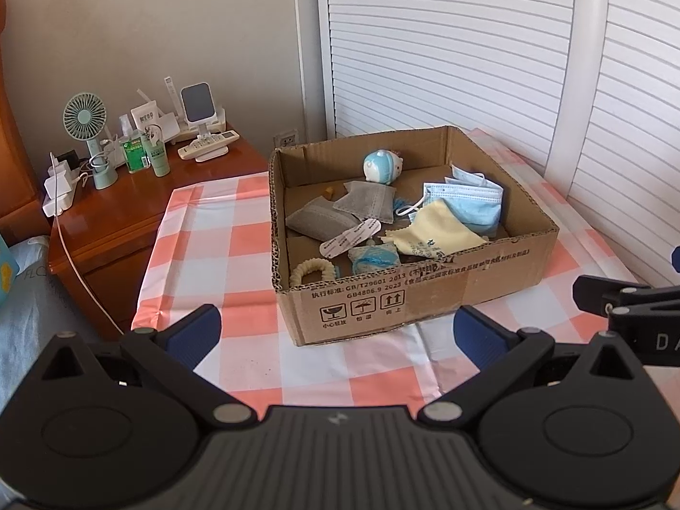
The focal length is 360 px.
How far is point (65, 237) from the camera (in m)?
0.537
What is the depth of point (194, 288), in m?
0.359
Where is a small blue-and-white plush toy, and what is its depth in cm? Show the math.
Position in the image: (382, 166)
Edges: (363, 163), (401, 170)
Span in the image = sqrt((401 - 363)^2 + (170 - 163)^2) = 39 px
Actual span ≈ 4.9 cm
Depth = focal length * actual span / span in the image = 360 * 4.9 / 39 = 45.2 cm
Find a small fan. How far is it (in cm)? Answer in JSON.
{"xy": [86, 122], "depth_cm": 59.4}
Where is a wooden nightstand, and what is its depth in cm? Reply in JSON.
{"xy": [116, 213], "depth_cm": 58.3}
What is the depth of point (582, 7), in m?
0.327
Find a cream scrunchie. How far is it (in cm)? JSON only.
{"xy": [312, 267], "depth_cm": 34.1}
